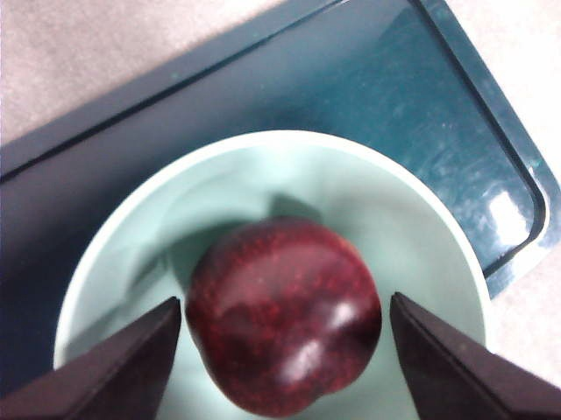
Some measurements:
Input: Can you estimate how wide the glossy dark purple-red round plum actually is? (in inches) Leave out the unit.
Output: 2.1
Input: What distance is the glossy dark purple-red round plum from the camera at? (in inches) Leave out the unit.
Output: 4.1
